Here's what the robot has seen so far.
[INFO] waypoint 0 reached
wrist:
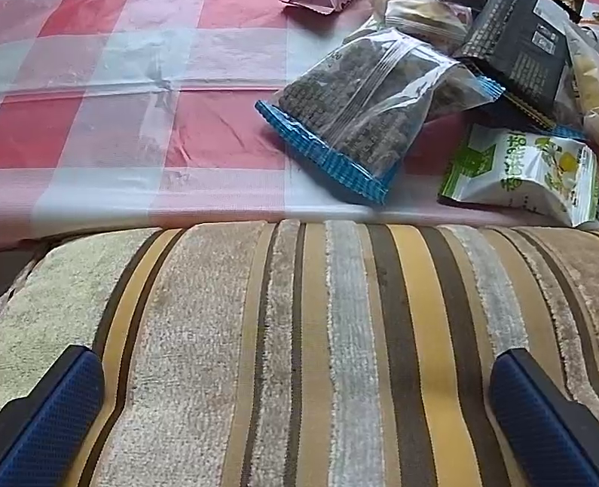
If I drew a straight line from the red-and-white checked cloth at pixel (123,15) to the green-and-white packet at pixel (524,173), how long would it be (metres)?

0.263 m

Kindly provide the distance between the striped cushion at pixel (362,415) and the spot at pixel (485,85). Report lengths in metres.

0.168 m

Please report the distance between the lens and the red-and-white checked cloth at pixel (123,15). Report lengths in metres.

0.269 m

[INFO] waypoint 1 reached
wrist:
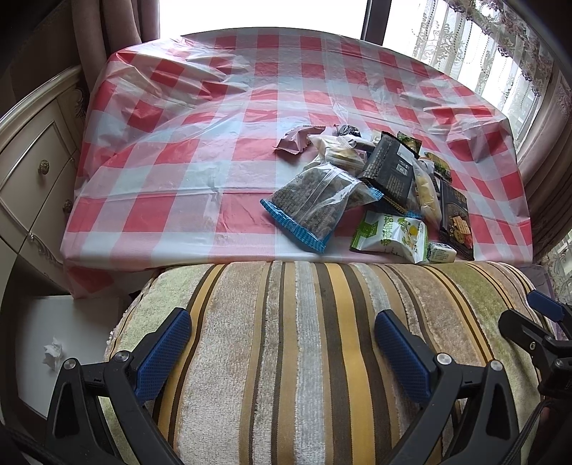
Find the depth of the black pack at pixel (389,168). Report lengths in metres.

0.220 m

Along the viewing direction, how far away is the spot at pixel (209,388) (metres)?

0.084 m

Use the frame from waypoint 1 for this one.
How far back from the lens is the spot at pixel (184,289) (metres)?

0.140 m

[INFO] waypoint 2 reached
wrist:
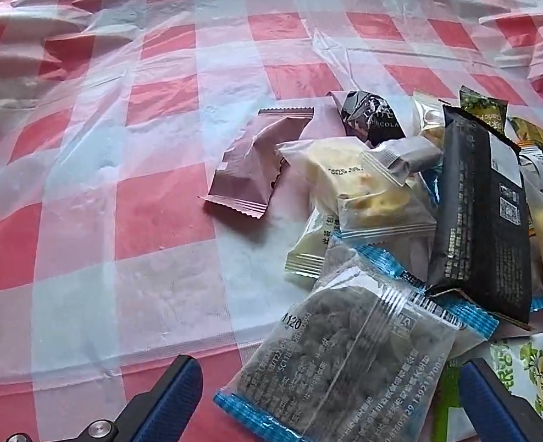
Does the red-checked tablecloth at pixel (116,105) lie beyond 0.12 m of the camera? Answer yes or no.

yes

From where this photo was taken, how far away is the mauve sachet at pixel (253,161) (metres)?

0.178 m

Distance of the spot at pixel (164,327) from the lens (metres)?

0.147 m

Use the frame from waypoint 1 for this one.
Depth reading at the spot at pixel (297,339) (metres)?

0.106 m

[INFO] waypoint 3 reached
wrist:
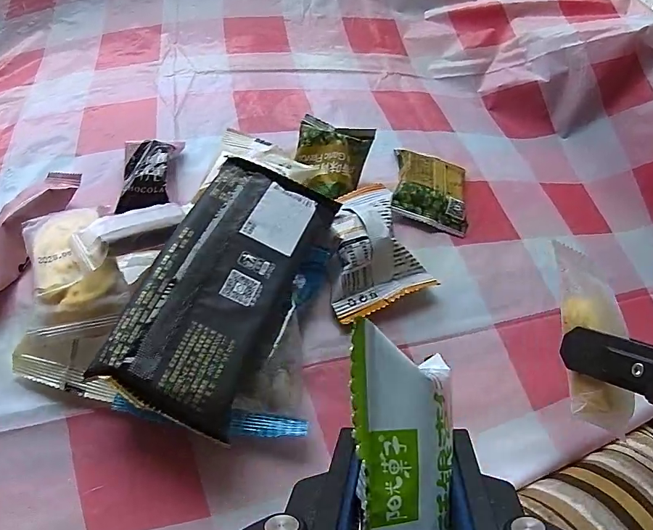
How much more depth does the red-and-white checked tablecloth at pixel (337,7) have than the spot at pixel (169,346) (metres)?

0.236 m

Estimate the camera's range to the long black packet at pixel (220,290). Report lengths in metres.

0.179 m

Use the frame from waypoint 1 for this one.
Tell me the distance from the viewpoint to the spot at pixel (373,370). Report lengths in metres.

0.090 m

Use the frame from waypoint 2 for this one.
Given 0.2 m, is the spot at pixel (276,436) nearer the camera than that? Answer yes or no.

yes

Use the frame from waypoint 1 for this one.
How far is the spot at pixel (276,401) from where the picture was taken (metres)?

0.080 m

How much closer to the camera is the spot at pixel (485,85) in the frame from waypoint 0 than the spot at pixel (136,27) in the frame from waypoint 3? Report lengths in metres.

0.140 m

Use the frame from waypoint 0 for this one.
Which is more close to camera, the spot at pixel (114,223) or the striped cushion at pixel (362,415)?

the striped cushion at pixel (362,415)

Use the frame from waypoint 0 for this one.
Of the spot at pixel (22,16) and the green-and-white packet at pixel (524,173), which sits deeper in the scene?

the spot at pixel (22,16)

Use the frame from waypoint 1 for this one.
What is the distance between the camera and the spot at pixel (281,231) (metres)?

0.207 m

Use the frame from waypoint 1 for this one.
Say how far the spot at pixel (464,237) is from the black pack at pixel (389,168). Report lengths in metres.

0.130 m

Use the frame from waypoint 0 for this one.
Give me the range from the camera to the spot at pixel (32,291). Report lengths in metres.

0.147 m

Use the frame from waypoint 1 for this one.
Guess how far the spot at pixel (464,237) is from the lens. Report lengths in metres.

0.203 m

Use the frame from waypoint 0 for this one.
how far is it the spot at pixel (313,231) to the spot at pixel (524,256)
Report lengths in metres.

0.073 m

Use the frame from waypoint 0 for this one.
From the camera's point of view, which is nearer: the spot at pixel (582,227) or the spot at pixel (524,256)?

the spot at pixel (524,256)

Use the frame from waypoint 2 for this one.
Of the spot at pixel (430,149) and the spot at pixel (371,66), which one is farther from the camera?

the spot at pixel (371,66)

